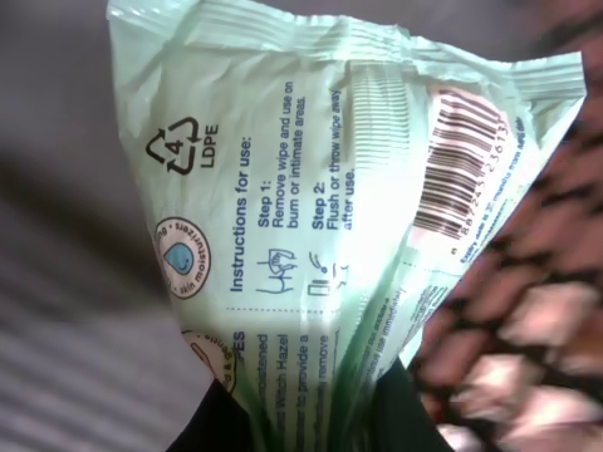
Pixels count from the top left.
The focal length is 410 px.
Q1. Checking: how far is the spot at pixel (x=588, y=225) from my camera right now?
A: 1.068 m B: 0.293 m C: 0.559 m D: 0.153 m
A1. D: 0.153 m

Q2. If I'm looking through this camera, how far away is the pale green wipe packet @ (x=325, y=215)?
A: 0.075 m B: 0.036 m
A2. A: 0.075 m

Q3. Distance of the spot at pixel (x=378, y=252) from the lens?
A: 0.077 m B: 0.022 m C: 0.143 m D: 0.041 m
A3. A: 0.077 m

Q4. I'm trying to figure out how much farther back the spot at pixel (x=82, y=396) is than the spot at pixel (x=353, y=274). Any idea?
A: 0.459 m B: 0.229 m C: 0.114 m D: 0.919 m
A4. C: 0.114 m

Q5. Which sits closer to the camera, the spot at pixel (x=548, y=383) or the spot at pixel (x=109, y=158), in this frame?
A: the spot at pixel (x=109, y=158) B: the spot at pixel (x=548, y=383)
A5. B: the spot at pixel (x=548, y=383)

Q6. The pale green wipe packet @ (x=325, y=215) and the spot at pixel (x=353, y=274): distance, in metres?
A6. 0.012 m

